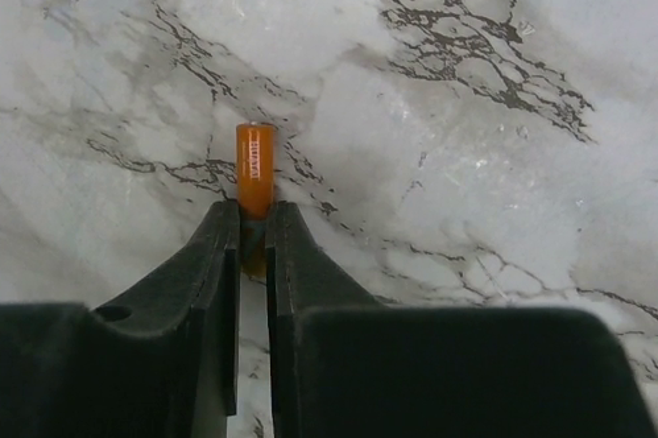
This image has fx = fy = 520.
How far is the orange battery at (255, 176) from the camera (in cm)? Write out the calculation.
Physical size ~ 4.3 cm
Edges: (255, 123), (255, 276)
Apparent size = 276 - 123 = 153 px
Distance = focal length * physical size / apparent size = 520 * 4.3 / 153 = 14.6 cm
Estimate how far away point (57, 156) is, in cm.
15.2
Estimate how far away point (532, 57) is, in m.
0.145
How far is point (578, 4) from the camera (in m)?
0.143
